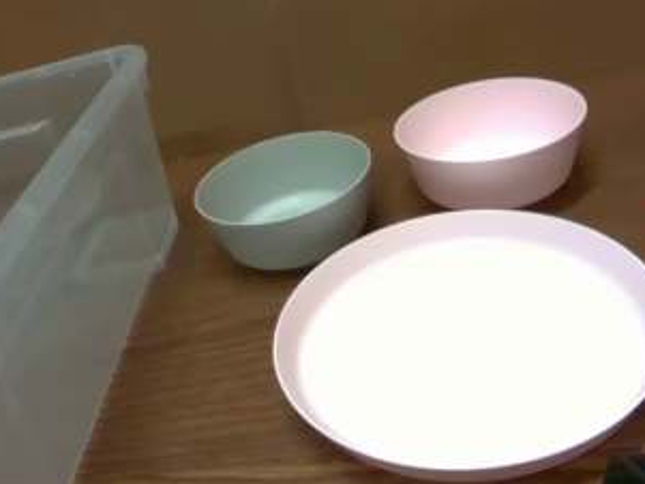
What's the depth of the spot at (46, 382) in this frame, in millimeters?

299 millimeters.

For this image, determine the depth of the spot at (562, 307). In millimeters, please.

366 millimeters.

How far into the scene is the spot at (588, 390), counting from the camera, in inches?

12.6 inches.

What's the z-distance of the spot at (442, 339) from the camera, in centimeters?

36.6 centimeters.

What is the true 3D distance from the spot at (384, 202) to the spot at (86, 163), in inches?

8.9 inches.

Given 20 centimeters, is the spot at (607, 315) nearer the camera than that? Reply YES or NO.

NO.

